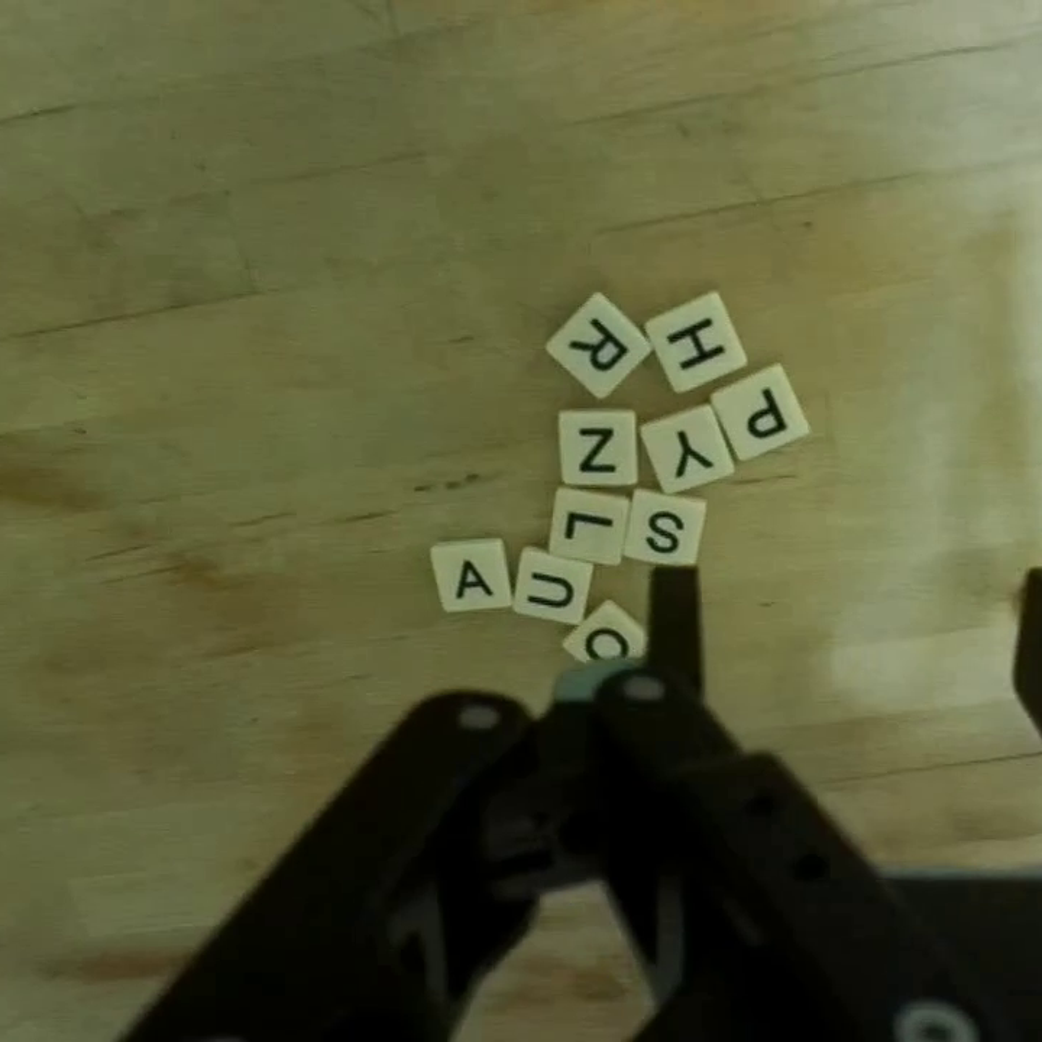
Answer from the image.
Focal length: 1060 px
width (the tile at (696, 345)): 19 millimeters
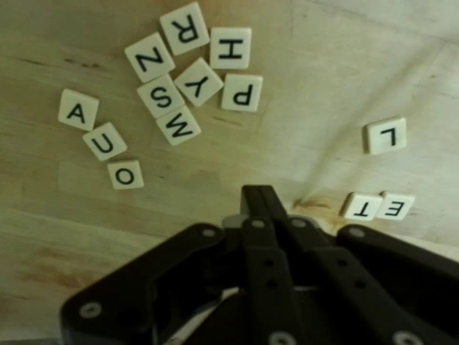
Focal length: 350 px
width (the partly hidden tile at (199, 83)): 19 millimeters
